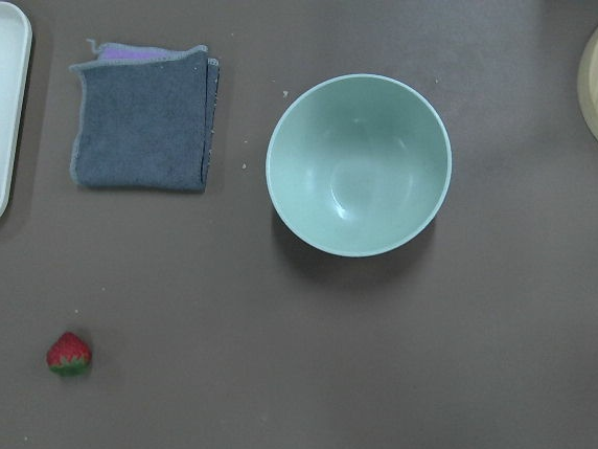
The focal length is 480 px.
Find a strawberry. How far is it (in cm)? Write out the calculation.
Pixel: (69, 355)
Opposite edges: (54, 345), (84, 370)
Size in pixels = √((84 - 54)² + (370 - 345)²) = 39 px
Real size ≈ 3.2 cm
Depth = focal length · real size / size in pixels = 480 · 3.2 / 39 = 39.4 cm
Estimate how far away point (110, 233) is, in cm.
43.3
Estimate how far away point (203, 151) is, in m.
0.42
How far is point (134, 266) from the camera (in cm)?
42.6
